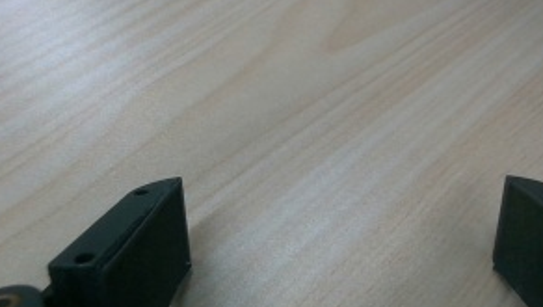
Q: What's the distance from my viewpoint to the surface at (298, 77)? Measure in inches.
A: 5.4 inches
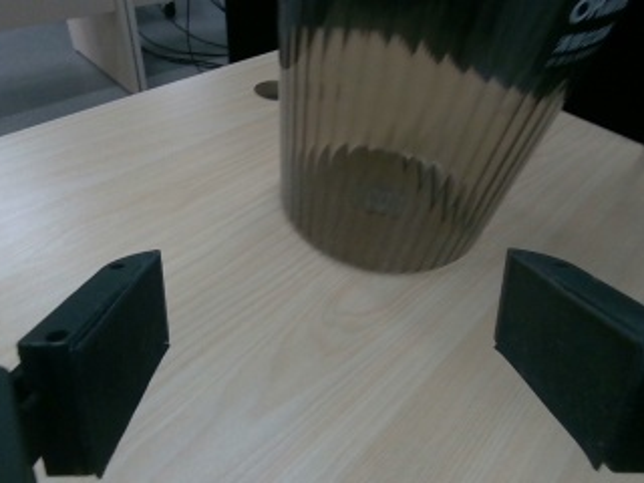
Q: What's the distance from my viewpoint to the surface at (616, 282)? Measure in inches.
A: 13.8 inches
